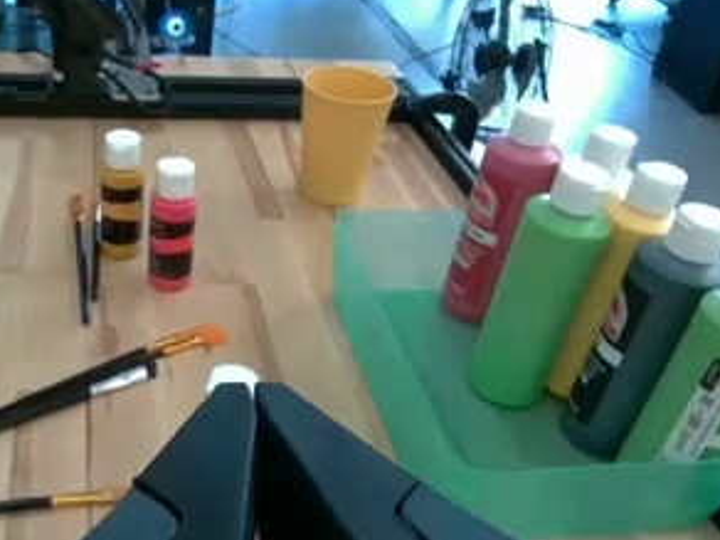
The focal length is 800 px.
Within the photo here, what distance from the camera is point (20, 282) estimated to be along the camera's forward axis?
555mm

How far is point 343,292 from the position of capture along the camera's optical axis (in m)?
0.583

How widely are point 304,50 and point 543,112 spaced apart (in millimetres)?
2815

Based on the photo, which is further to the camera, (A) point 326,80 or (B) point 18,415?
(A) point 326,80

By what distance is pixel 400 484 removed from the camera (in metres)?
0.077

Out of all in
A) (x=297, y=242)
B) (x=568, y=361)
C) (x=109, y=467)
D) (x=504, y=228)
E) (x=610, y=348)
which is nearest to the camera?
(x=109, y=467)

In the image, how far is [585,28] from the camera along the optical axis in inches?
159.85

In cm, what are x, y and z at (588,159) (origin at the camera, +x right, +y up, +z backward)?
(13.6, 6.8, -53.4)

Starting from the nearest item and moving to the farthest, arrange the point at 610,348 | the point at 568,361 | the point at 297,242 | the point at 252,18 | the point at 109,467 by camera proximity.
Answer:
the point at 109,467 < the point at 610,348 < the point at 568,361 < the point at 297,242 < the point at 252,18

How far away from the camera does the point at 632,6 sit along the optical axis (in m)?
4.355

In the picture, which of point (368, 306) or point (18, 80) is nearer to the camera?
point (368, 306)

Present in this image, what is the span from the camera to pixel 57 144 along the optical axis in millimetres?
743

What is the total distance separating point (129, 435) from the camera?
1.498 ft

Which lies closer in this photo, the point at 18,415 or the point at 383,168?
the point at 18,415

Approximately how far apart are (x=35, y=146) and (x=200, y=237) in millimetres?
218

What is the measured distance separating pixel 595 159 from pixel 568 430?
168 millimetres

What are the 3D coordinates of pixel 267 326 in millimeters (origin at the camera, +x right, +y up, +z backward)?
(-67, -40, -570)

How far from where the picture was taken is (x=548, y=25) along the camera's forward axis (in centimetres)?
287.5

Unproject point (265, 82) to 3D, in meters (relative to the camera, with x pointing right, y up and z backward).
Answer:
(-0.109, 0.210, -0.896)

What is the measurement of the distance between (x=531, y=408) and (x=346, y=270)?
0.151 metres

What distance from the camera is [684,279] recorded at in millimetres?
456

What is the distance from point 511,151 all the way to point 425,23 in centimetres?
337.3

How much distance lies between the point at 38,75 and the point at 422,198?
43.3cm
